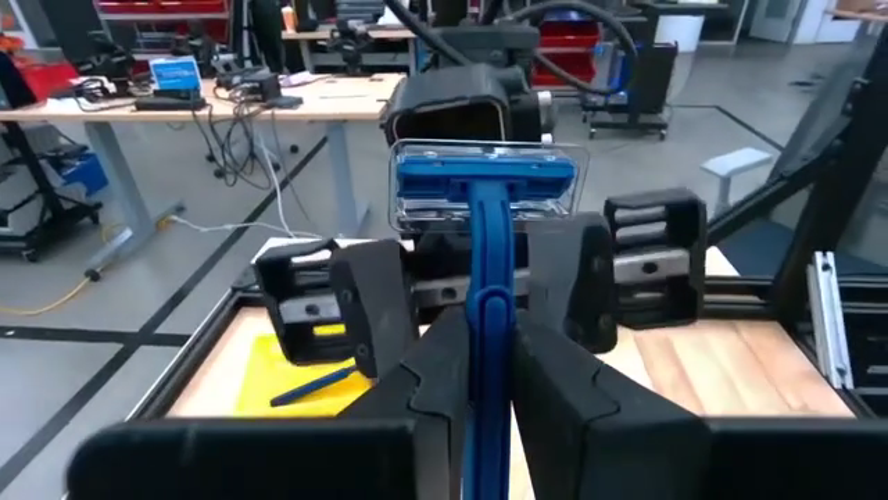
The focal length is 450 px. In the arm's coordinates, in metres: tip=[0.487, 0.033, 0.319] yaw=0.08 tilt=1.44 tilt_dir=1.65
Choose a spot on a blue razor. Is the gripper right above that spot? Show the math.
Blue razor: at (483, 228)
Spot straight below the gripper: (489, 332)
Offset right in the picture ≈ -0.002 m
Offset up in the picture ≈ 0.005 m
Picture right, in the arm's axes = (cos(yaw), sin(yaw)) = (cos(0.08), sin(0.08)) = (0.997, 0.080)
Picture up, in the arm's axes = (-sin(yaw), cos(yaw)) = (-0.080, 0.997)
Move = offset right × picture right + offset up × picture up = -0.002 × (0.997, 0.080) + 0.005 × (-0.080, 0.997) = (-0.002, 0.005) m
New position = tip + move = (0.487, 0.033) + (-0.002, 0.005) = (0.485, 0.038) m
Distance to move = √((-0.002)² + 0.005²) = 0.005 m
Lined up (within 0.02 m)? 0.005 < 0.02, so yes
